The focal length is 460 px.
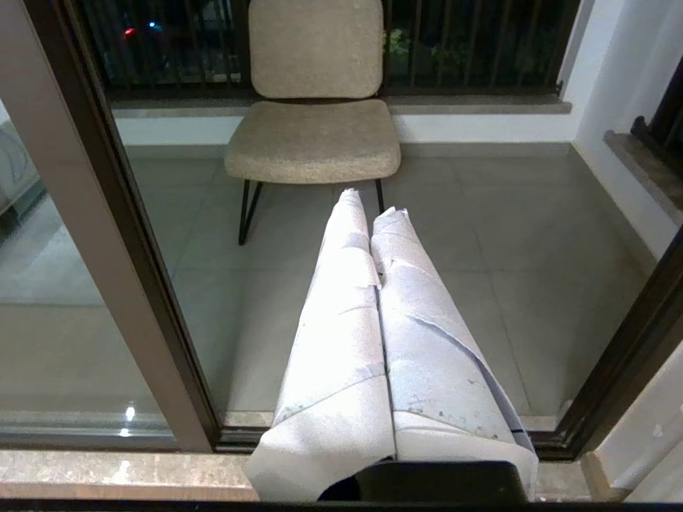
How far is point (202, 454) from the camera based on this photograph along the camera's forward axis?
109.1cm

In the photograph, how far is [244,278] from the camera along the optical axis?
5.224ft

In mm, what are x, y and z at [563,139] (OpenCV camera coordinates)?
(1022, -537, 2144)

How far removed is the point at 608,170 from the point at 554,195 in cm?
22.9

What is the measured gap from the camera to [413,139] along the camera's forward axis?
2.168 m

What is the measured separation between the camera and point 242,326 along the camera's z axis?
144.8 cm

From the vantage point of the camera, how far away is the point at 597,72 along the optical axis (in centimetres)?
193.1

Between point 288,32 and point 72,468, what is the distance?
154.0 cm

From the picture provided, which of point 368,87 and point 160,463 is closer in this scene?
point 160,463

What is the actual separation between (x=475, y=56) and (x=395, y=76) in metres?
0.350

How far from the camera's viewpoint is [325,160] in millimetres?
1514

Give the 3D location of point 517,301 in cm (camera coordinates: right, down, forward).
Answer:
(58.1, 15.1, 153.4)

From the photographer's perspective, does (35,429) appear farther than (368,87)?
No

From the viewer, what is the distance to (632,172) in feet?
5.493

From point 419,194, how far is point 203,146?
1.030 meters

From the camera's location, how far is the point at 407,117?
2.095 meters

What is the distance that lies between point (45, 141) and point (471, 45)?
72.82 inches

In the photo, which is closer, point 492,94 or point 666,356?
point 666,356

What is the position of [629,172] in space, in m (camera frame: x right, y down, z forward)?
(1.080, -0.313, 1.750)

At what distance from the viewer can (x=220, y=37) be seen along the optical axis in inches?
77.94

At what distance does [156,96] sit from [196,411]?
1.636m
